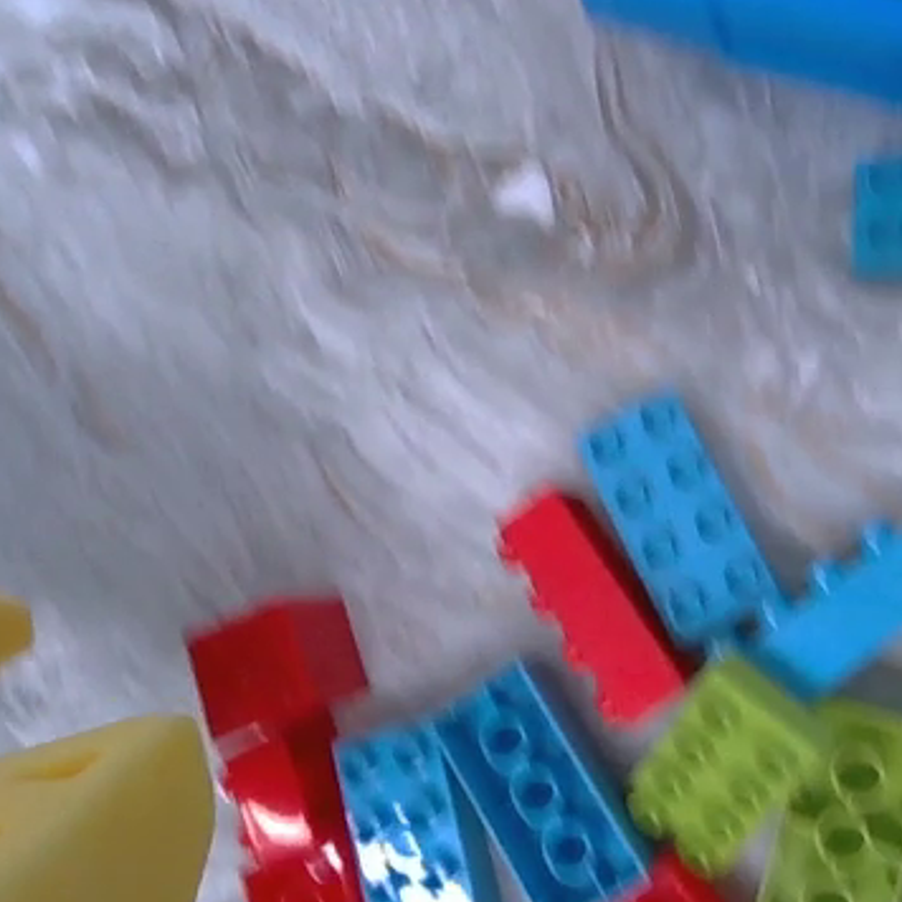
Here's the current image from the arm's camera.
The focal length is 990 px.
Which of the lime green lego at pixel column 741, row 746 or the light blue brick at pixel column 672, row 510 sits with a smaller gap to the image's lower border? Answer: the lime green lego
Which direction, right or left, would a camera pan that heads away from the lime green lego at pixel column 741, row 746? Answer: left
